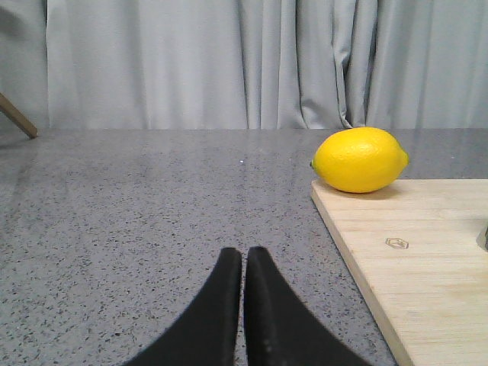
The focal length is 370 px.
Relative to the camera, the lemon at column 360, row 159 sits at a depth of 35.8cm.
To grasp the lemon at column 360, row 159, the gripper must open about 7.5cm.
